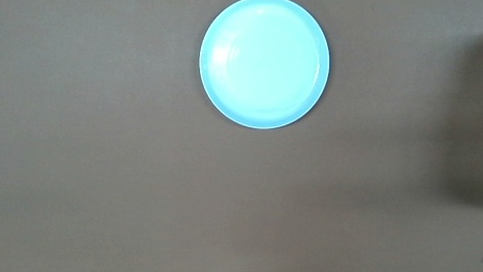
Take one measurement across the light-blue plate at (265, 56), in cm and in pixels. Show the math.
Physical size ~ 18.4 cm
Edges: (200, 62), (328, 62)
Size in pixels = 328 - 200 = 128 px
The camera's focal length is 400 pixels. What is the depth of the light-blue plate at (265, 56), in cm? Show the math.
Distance from the camera = focal length * physical size / size in pixels = 400 * 18.4 / 128 = 57.5 cm
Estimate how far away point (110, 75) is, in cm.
59.7
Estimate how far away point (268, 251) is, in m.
0.639
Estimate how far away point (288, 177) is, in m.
0.614
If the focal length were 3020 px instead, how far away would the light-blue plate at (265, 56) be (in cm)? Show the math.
Distance from the camera = focal length * physical size / size in pixels = 3020 * 18.4 / 128 = 434.1 cm
